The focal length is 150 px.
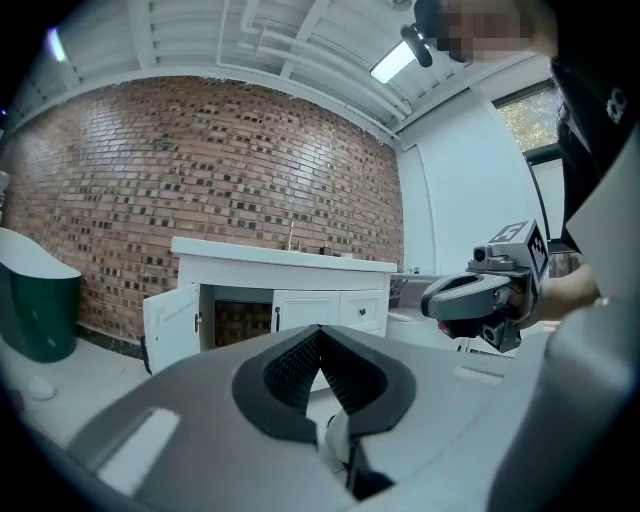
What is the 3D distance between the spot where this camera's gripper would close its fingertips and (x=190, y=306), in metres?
0.489

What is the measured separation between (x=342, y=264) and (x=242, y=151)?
3.611 feet

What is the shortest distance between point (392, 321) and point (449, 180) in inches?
59.13

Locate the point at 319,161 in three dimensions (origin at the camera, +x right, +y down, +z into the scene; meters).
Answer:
(-0.014, -0.827, 1.232)

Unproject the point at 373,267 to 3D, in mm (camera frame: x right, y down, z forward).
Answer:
(260, 70, 722)

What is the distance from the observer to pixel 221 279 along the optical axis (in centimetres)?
46.7

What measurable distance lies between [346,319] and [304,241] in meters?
0.647

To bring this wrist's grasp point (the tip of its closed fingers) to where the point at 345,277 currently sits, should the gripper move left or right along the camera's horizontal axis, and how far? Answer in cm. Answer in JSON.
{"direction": "right", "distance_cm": 10.6}

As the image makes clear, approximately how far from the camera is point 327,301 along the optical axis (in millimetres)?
644

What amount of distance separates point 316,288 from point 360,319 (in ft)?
0.997

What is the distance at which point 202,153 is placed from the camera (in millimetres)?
794

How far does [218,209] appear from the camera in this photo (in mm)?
855

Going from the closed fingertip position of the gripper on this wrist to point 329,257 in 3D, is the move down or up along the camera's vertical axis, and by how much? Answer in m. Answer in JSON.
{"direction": "up", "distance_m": 0.037}

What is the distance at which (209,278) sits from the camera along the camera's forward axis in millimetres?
448

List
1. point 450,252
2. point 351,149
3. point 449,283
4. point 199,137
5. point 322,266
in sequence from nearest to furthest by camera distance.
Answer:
point 449,283 < point 322,266 < point 199,137 < point 450,252 < point 351,149

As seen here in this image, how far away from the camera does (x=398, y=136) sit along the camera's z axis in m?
1.740

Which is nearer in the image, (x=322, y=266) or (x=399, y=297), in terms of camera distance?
(x=322, y=266)

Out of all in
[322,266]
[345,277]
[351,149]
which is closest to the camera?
[322,266]

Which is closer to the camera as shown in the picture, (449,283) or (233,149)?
(449,283)

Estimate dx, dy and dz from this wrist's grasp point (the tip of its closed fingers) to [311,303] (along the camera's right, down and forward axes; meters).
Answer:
(-0.048, 0.157, 0.501)

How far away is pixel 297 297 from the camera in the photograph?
1.926 ft

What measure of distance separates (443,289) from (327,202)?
1197 millimetres

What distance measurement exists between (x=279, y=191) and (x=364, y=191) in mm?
874

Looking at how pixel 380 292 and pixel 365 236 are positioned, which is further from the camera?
pixel 365 236

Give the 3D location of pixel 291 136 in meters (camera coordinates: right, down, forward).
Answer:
(-0.260, -1.030, 1.120)

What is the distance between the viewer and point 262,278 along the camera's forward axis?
0.532m

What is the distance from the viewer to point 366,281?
0.748m
